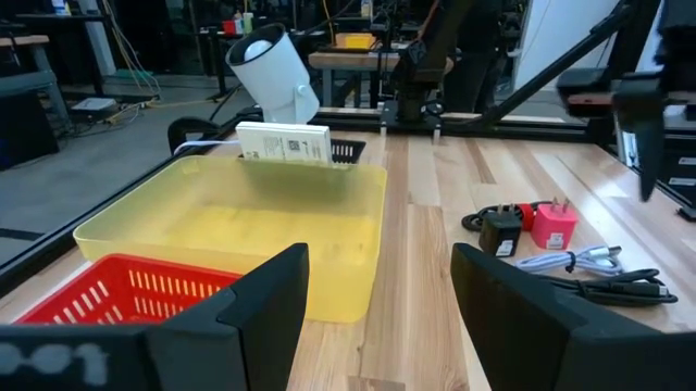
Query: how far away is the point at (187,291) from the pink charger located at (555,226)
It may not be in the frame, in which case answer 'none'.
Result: They're about 361mm apart.
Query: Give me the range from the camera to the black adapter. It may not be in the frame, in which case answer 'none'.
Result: The black adapter sits about 353mm away.
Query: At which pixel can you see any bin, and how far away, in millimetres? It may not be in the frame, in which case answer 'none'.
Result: (162,223), 398mm
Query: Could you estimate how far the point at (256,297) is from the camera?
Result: 71mm or so.
